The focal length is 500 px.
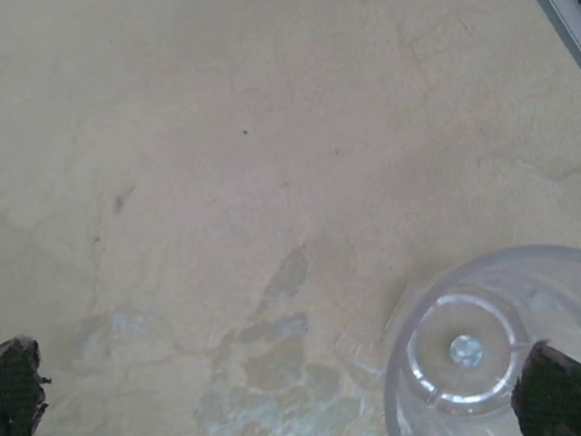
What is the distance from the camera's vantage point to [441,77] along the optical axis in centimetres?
23.0

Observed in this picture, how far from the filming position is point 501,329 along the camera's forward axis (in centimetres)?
22.0

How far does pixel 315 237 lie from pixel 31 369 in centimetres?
15.1

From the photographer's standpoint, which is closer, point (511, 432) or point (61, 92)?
point (511, 432)

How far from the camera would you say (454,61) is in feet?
0.757

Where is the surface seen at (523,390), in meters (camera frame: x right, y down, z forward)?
(0.042, 0.031, 0.092)

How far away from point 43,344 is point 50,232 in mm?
53

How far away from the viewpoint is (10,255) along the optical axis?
238 millimetres

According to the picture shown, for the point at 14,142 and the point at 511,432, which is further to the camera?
the point at 14,142

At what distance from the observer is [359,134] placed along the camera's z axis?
231mm

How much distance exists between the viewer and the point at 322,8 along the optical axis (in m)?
0.237

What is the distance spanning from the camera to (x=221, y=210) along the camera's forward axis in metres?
0.233

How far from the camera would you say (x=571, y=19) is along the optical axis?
0.237 m

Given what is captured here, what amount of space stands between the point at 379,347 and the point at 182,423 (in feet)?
0.309

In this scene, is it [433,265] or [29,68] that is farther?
[29,68]

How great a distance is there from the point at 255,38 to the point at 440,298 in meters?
0.148

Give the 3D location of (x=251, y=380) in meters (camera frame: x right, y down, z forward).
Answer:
(-0.017, 0.072, 0.226)
